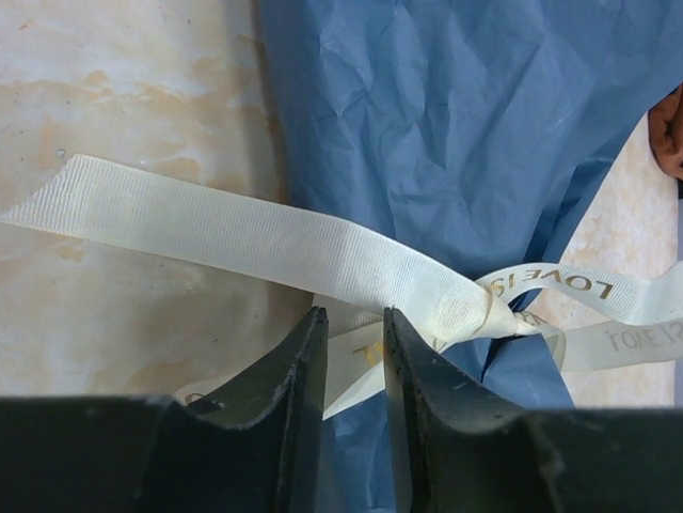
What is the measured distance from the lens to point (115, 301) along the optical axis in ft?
0.479

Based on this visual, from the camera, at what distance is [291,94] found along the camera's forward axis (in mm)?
147

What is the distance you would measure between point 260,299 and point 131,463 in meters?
0.150

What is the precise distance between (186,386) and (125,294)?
0.038m

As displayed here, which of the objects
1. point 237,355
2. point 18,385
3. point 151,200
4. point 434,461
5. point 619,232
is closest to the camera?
point 434,461

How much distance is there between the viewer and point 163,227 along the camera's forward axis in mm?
151

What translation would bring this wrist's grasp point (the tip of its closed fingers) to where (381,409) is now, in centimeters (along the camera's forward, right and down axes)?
(1.9, 1.1, 3.7)

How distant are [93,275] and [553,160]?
0.164 m

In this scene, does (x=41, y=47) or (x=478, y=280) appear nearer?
(x=41, y=47)

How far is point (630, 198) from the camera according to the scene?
1.566 feet

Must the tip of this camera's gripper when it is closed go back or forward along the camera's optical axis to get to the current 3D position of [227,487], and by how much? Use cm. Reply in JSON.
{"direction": "back", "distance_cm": 9.6}

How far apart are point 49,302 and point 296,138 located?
0.088m

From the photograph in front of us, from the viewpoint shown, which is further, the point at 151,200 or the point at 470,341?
the point at 470,341

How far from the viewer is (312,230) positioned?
0.146 m

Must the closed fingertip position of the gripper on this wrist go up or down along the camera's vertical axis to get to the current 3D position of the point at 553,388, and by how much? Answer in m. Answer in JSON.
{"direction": "down", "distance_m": 0.035}

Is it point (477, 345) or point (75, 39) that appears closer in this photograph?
point (75, 39)

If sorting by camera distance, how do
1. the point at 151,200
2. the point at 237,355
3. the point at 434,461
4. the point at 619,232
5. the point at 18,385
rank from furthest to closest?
1. the point at 619,232
2. the point at 237,355
3. the point at 151,200
4. the point at 18,385
5. the point at 434,461

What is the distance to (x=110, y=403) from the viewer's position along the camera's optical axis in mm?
34

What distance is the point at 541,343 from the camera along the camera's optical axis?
0.621 ft

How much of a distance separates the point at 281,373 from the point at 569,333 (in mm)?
167

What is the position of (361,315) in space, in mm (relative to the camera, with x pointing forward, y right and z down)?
(165, 7, 21)

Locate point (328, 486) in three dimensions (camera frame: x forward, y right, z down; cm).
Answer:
(16.7, -0.5, 8.4)

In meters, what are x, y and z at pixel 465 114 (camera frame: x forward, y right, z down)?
(0.158, 0.043, -0.049)

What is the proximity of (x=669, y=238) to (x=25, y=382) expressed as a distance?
0.681 m

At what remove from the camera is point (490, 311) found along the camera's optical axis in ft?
0.579

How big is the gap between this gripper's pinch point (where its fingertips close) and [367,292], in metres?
0.009

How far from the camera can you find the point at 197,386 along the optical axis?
0.163 metres
